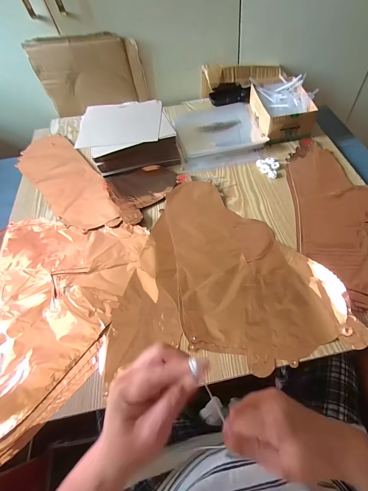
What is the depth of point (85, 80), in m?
0.655
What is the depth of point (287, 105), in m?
0.600
